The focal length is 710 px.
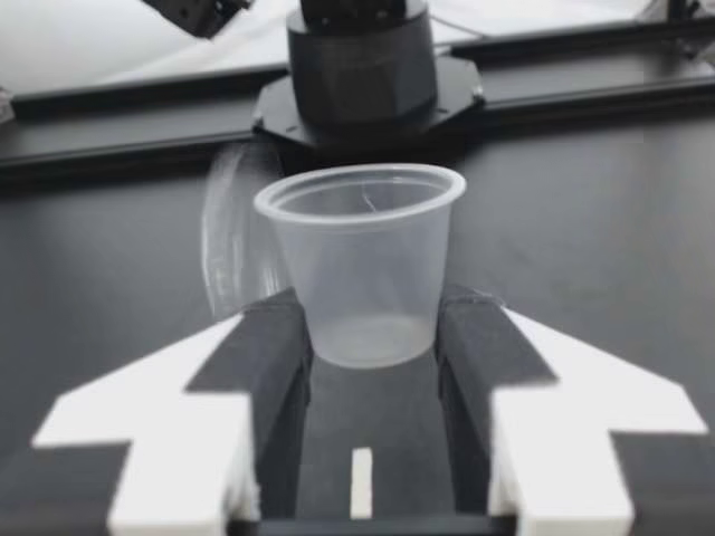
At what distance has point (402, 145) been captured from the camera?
0.570 meters

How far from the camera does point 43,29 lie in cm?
80.4

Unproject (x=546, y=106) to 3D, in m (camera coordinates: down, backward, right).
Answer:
(-0.130, -0.588, 0.138)

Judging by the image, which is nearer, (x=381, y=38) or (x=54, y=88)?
(x=381, y=38)

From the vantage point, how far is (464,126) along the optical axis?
0.592 m

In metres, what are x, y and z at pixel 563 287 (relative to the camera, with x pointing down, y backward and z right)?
(0.013, -0.412, 0.106)

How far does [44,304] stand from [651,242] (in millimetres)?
391

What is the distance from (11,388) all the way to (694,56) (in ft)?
2.052

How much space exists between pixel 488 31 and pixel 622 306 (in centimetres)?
49.4

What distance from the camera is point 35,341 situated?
17.25 inches

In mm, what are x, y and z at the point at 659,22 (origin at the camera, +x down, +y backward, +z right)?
(-242, -711, 279)

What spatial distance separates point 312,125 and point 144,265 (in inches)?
7.32

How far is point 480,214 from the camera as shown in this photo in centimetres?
48.8

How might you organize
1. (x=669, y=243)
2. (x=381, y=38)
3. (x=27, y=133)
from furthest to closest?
(x=27, y=133) → (x=381, y=38) → (x=669, y=243)

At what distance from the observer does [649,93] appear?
58.0cm

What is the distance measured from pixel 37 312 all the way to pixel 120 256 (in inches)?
2.70

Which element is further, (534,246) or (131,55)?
(131,55)

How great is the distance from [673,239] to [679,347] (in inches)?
3.89

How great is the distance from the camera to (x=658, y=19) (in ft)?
2.352

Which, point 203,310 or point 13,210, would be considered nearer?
point 203,310

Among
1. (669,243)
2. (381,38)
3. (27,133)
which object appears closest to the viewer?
(669,243)

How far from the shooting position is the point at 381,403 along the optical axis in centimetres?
35.8

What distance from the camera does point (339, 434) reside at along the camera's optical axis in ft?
1.129
